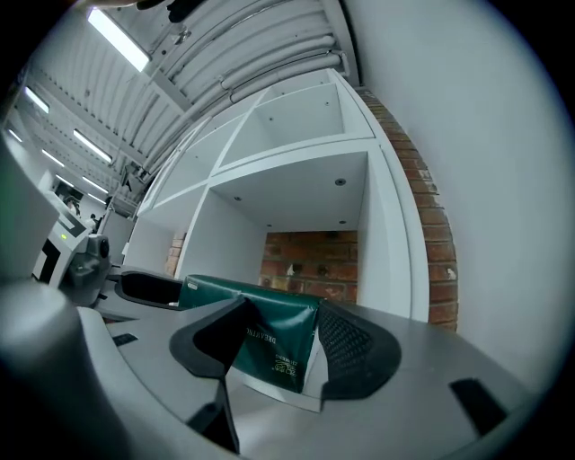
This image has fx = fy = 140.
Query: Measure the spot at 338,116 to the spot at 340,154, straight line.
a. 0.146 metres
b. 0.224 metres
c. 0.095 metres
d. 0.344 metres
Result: d.
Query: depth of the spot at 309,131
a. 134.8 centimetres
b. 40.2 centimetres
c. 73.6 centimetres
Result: b.
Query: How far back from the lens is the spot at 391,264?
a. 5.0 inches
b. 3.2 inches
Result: b.
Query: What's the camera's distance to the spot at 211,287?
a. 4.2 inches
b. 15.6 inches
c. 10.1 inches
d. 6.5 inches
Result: a.
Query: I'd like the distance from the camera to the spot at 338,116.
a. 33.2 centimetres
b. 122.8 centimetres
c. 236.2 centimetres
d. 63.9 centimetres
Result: a.
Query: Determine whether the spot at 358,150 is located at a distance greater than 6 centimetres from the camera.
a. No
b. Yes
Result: b.
